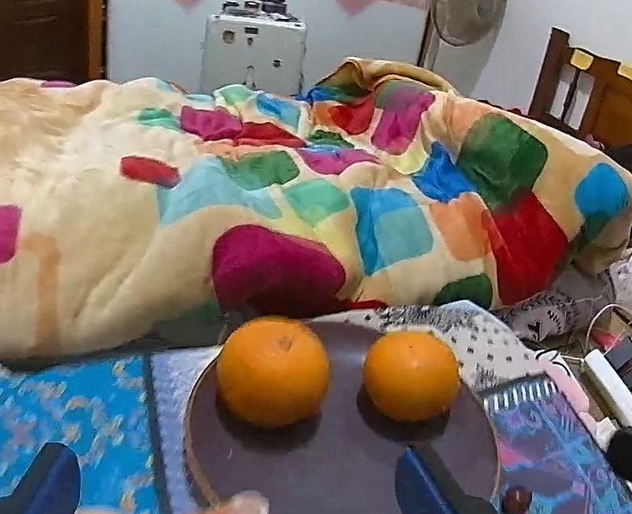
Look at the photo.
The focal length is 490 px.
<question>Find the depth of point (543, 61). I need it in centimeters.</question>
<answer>156.4</answer>
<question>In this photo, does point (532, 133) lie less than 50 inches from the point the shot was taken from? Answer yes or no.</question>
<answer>Yes.</answer>
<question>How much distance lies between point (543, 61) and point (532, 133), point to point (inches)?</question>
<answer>44.1</answer>
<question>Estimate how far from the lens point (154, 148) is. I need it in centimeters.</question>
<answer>70.2</answer>
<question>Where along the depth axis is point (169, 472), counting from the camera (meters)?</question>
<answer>0.248</answer>
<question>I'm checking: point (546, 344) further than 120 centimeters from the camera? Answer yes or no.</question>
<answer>No.</answer>
